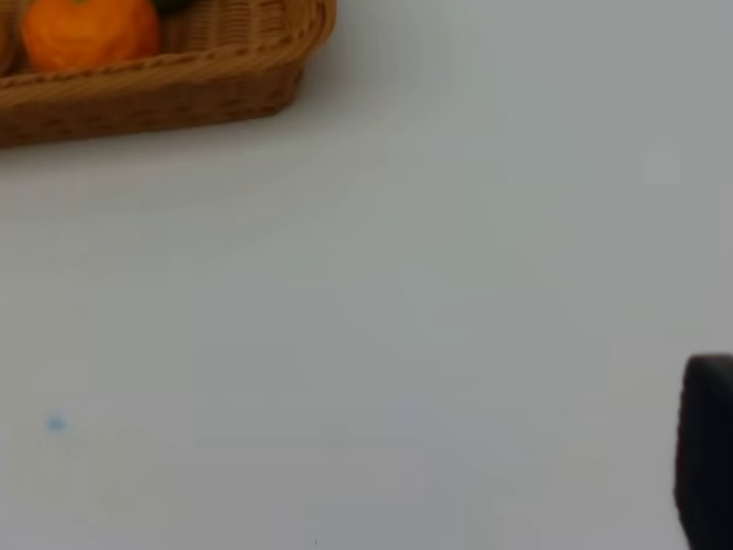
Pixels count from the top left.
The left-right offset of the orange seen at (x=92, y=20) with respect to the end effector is 110 millimetres to the left.
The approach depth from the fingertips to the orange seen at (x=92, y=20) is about 411 millimetres.
